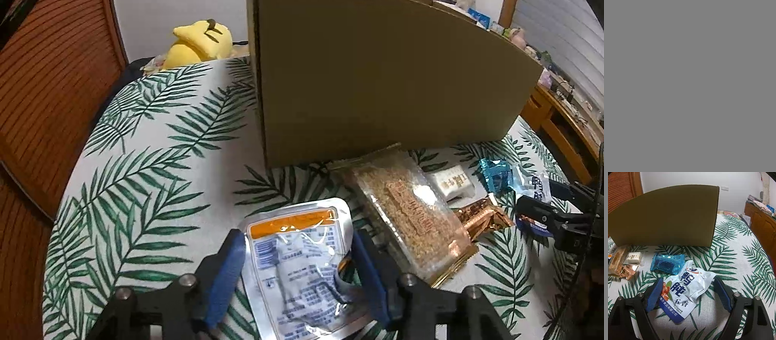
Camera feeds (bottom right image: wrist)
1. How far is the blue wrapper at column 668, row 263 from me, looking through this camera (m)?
0.129 metres.
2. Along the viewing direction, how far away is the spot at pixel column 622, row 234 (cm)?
14.4 centimetres.
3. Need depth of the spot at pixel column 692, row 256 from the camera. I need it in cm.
15.5 centimetres.
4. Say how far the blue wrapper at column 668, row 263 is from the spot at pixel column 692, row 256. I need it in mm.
50 millimetres.
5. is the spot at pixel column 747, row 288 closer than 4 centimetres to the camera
No.
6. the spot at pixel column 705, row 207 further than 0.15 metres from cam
No.
